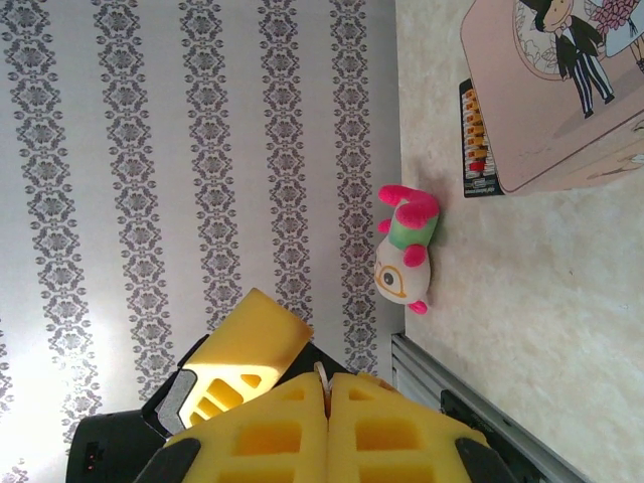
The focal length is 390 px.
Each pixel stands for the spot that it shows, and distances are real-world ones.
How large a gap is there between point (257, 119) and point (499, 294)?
0.512 meters

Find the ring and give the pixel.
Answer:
(322, 373)

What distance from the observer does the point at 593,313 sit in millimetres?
351

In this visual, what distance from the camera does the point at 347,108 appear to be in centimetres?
76.1

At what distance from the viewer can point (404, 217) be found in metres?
0.565

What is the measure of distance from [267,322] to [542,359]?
0.399 metres

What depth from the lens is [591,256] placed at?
13.72 inches

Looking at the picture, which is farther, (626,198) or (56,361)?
(56,361)

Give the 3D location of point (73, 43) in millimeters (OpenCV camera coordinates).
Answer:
(-417, -330, 649)

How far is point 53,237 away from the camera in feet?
2.220

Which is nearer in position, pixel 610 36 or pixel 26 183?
pixel 610 36

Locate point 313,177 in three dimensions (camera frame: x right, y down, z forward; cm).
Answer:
(-2.0, -12.3, 76.3)

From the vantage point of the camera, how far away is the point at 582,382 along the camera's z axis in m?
0.369

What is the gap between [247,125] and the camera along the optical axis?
2.382ft

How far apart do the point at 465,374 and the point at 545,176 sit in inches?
14.74

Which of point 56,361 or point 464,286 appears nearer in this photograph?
point 464,286

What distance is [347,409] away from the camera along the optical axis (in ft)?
0.240
